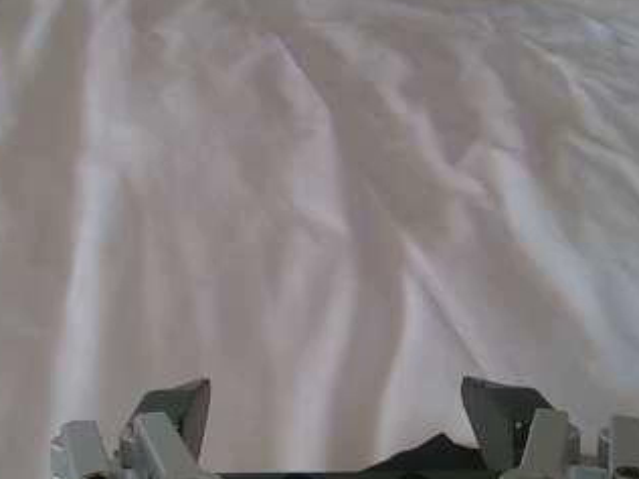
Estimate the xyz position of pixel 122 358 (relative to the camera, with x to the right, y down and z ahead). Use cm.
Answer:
(-10.0, 6.0, 40.4)

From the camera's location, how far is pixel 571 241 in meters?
0.55

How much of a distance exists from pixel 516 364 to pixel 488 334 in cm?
2.7

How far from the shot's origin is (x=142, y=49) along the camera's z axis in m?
0.84

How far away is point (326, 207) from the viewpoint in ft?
1.81

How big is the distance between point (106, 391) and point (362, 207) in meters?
0.24

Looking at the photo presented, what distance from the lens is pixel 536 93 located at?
886 mm

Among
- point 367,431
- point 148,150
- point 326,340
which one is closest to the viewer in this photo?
point 367,431

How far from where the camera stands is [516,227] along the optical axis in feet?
1.88

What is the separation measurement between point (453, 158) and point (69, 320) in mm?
367

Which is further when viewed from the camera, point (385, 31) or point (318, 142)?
point (385, 31)

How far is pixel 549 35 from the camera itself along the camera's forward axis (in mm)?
1190

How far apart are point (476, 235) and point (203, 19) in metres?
0.55

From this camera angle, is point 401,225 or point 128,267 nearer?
point 128,267

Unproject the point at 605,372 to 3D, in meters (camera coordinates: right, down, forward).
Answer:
(0.154, 0.072, 0.434)

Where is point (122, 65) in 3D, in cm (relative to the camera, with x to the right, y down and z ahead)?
(-19.6, -17.3, 78.5)

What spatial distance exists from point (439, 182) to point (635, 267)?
162 millimetres

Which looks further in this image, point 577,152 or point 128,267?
point 577,152

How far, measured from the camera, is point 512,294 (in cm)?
49.0

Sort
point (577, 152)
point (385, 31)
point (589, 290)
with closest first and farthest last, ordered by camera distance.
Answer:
point (589, 290) < point (577, 152) < point (385, 31)

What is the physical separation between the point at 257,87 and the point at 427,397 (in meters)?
0.43

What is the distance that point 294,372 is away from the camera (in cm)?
41.0

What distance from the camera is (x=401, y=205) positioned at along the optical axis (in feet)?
1.89
